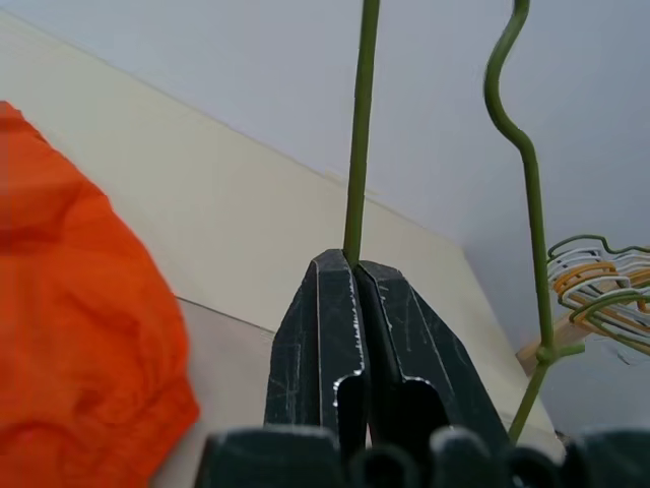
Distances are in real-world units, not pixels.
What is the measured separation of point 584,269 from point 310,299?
470 mm

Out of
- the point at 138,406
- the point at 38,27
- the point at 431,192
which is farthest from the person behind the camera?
the point at 431,192

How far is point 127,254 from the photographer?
0.919 feet

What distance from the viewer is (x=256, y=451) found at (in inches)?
1.83

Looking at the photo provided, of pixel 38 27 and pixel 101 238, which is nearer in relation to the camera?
pixel 101 238

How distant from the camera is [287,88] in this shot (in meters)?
0.581

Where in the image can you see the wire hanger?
(358, 133)

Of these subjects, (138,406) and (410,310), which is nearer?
(410,310)

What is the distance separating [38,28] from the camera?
1.613 ft

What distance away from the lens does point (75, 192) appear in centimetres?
28.8

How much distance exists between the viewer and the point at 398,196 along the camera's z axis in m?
0.705

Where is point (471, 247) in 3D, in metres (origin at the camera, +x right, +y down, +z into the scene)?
(0.287, 0.010, 0.763)

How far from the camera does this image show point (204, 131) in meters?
0.571

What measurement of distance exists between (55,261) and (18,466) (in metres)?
0.127

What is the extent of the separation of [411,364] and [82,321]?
230mm

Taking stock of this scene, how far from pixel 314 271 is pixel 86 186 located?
0.934 feet

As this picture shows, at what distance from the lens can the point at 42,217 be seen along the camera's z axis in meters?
0.263

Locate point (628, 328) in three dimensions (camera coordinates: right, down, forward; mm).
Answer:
(337, 95, 436)
